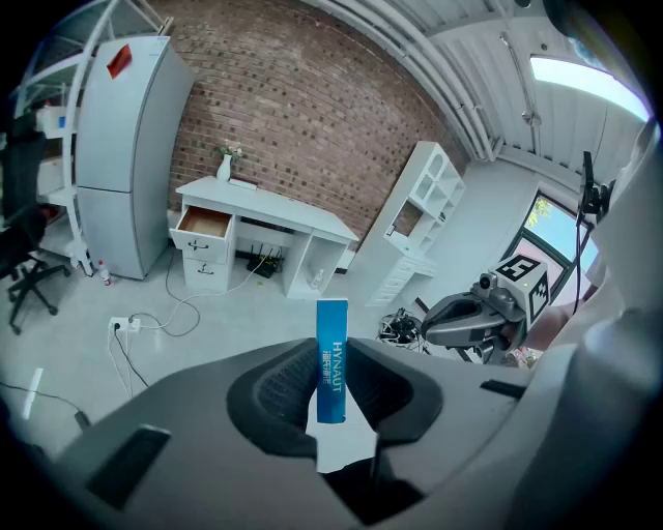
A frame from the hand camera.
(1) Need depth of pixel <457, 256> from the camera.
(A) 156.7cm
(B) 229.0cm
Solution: (B) 229.0cm
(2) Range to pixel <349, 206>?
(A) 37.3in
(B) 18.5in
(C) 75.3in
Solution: (C) 75.3in
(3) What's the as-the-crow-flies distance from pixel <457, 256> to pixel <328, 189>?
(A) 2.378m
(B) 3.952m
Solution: (A) 2.378m
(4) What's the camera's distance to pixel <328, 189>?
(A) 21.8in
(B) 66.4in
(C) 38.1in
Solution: (B) 66.4in
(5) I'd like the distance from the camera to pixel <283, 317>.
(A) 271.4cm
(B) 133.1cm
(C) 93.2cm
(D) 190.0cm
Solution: (B) 133.1cm
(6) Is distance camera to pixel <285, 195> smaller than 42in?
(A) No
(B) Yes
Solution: (A) No
